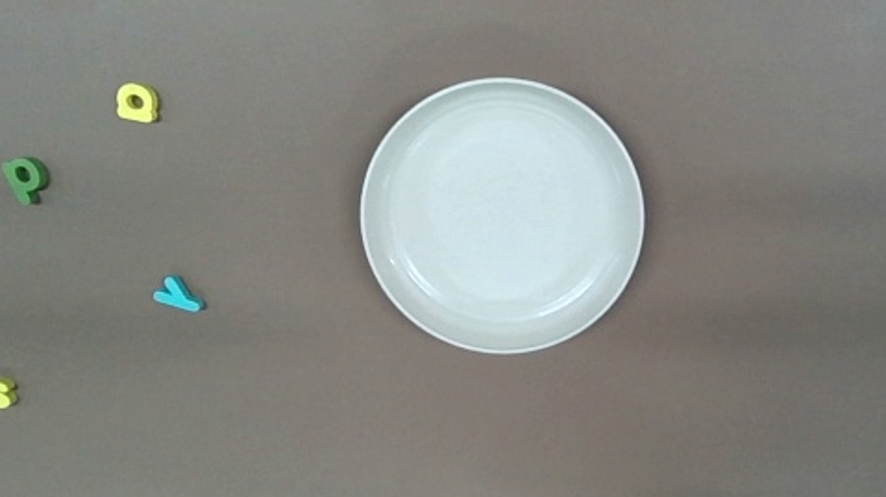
[request] Is the beige plate's width under 40 cm?
(A) No
(B) Yes
[reply] B
[request] I want to know how far the beige plate is from the camera.
(A) 100.3 cm
(B) 27.0 cm
(C) 52.1 cm
(D) 14.0 cm
[reply] C
